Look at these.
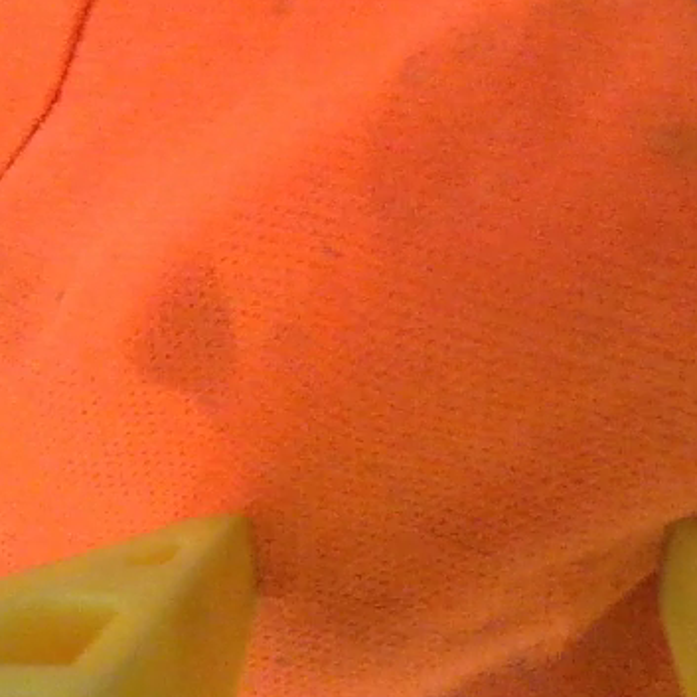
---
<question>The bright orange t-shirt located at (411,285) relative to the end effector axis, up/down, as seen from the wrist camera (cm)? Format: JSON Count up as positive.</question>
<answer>{"up_cm": 3.1}</answer>
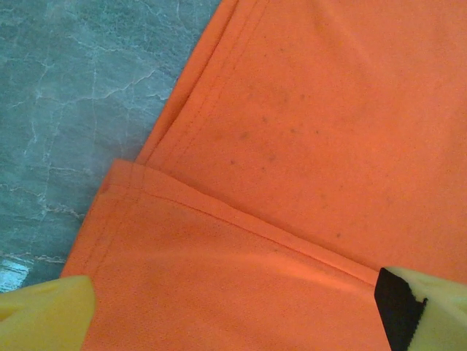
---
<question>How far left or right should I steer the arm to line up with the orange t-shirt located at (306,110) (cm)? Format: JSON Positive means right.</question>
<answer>{"right_cm": 4.6}</answer>
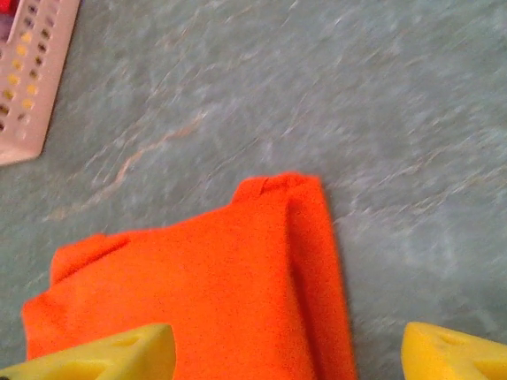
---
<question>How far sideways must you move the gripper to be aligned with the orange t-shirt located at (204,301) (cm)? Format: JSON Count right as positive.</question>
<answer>{"right_cm": -3.7}</answer>
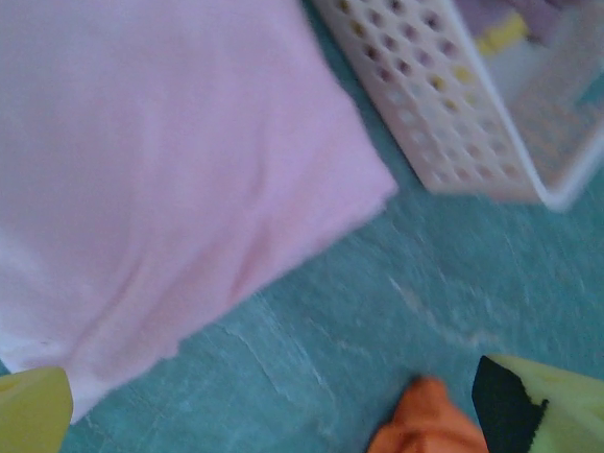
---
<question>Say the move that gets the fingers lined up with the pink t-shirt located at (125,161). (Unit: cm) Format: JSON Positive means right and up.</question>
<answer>{"right_cm": -5.9, "up_cm": 2.3}</answer>
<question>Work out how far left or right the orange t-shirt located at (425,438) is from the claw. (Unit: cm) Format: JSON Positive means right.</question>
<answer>{"right_cm": 9.6}</answer>
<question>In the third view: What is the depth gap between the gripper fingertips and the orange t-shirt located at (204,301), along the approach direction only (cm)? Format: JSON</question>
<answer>{"answer_cm": 5.4}</answer>
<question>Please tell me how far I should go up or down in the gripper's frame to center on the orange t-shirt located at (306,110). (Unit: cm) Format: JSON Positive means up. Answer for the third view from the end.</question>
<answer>{"up_cm": 3.0}</answer>
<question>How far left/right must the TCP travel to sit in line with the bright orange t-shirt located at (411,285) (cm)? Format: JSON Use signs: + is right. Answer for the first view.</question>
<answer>{"right_cm": -0.6}</answer>
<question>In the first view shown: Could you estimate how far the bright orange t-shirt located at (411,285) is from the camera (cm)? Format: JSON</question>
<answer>{"answer_cm": 8.9}</answer>
